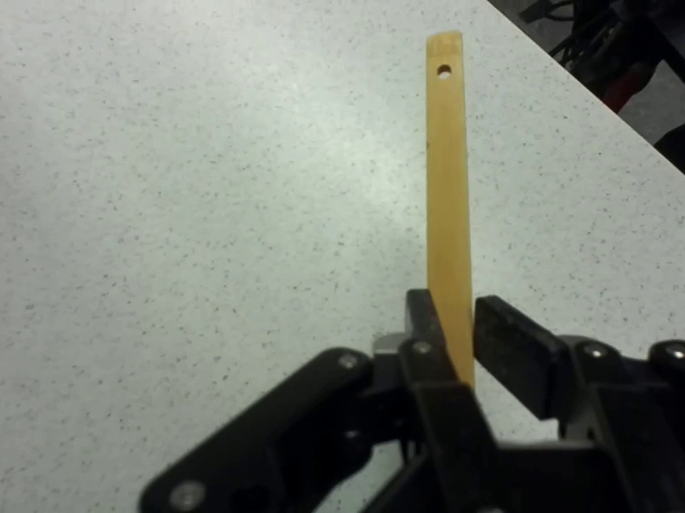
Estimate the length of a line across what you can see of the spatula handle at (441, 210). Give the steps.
Real size ≈ 1.3 cm
Opposite edges: (426, 211), (468, 210)
Size in pixels = sqrt((468 - 426)^2 + (211 - 210)^2) = 42 px
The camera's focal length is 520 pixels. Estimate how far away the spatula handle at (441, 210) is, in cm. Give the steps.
Depth = focal length * real size / size in pixels = 520 * 1.3 / 42 = 16.1 cm
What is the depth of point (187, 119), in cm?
28.5
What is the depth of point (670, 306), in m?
0.25
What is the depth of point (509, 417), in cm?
24.0
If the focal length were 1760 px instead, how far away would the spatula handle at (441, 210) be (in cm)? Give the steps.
Depth = focal length * real size / size in pixels = 1760 * 1.3 / 42 = 54.5 cm
